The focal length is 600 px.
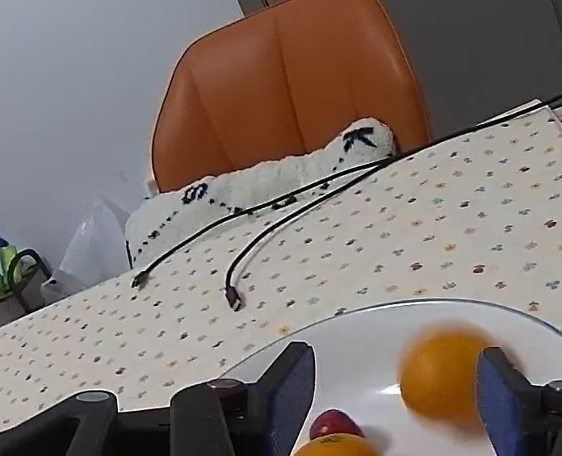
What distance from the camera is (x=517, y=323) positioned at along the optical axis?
0.737ft

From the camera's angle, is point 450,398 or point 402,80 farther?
point 402,80

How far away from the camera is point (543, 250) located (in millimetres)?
319

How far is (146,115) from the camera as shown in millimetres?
1776

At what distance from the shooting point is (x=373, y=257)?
401 mm

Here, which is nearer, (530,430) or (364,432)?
(530,430)

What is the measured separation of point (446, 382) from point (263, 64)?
764mm

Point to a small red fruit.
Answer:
[335,424]

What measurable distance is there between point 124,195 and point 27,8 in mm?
672

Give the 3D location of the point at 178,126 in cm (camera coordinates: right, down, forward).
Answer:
(-16.8, -16.1, 95.2)

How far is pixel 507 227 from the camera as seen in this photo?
360mm

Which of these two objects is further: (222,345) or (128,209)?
(128,209)

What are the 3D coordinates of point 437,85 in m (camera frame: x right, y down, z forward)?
(0.442, -0.413, 1.661)

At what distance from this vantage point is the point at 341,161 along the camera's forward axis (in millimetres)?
774

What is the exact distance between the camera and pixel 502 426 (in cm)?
10.0

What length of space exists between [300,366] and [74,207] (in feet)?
6.340

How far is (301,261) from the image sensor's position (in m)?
0.447

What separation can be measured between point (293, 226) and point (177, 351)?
155mm
